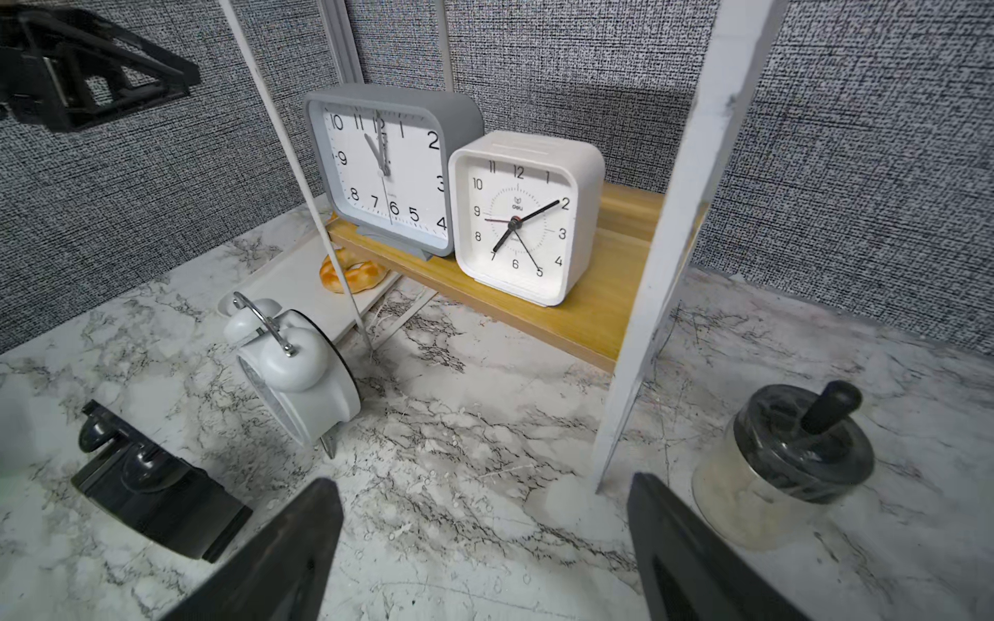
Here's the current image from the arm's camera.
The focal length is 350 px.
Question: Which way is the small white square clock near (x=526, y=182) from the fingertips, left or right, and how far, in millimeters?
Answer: 23 to the right

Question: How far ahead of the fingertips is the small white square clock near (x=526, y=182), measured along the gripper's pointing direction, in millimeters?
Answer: 149

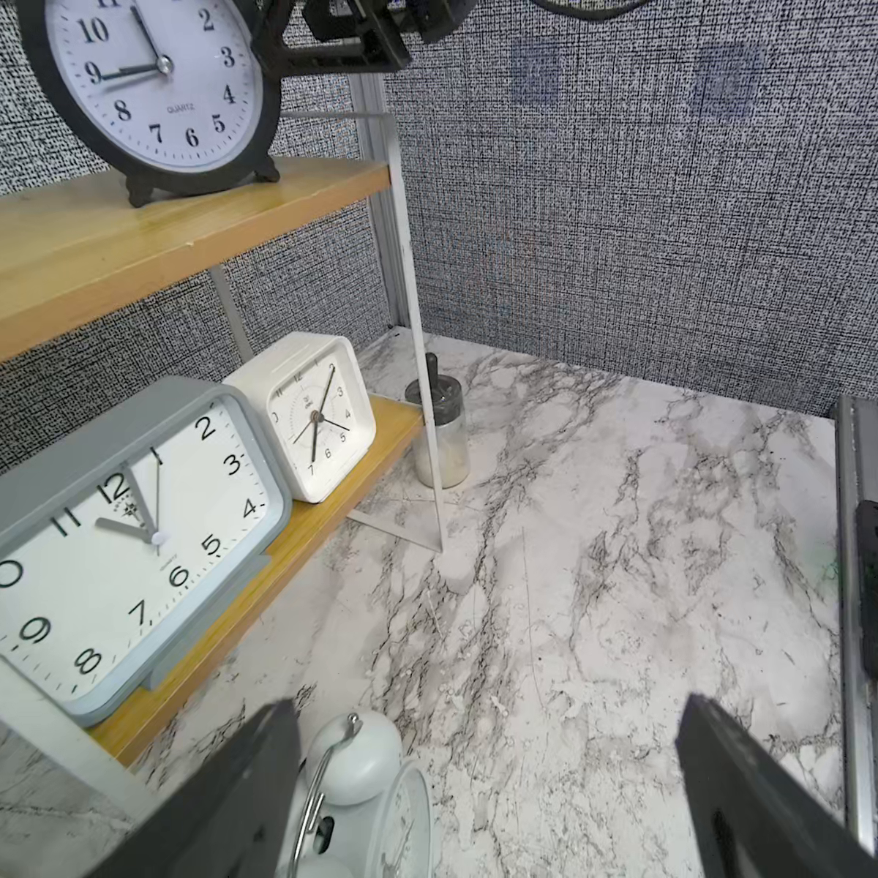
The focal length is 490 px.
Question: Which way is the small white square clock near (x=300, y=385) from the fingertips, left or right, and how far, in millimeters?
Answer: 113 to the left

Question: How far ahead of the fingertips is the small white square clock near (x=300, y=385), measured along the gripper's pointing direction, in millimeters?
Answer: 230

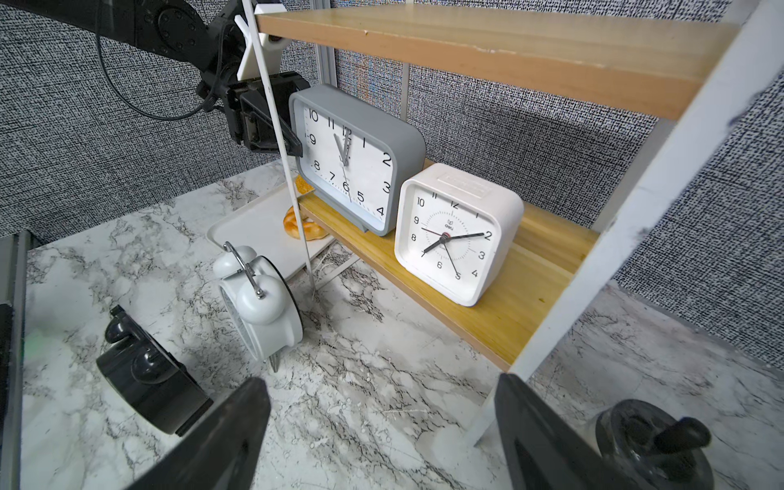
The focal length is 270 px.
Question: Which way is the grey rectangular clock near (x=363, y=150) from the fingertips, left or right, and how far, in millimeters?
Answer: 19 to the left

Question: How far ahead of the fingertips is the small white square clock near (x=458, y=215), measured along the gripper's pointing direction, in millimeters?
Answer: 133

